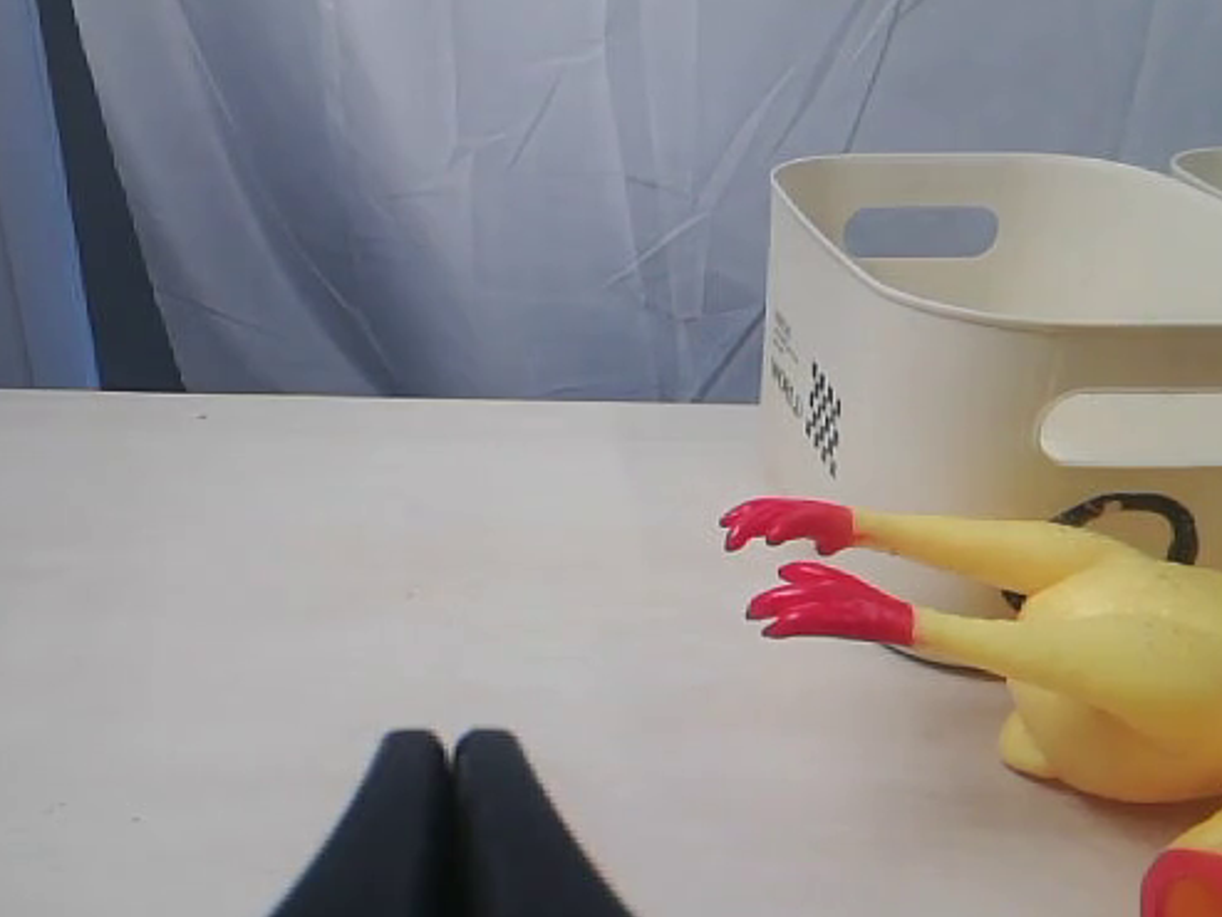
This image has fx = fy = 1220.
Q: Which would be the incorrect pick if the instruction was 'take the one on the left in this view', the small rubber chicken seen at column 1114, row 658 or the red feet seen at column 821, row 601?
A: The small rubber chicken
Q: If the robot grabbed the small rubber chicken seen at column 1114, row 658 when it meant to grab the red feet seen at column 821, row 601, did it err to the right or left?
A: Right
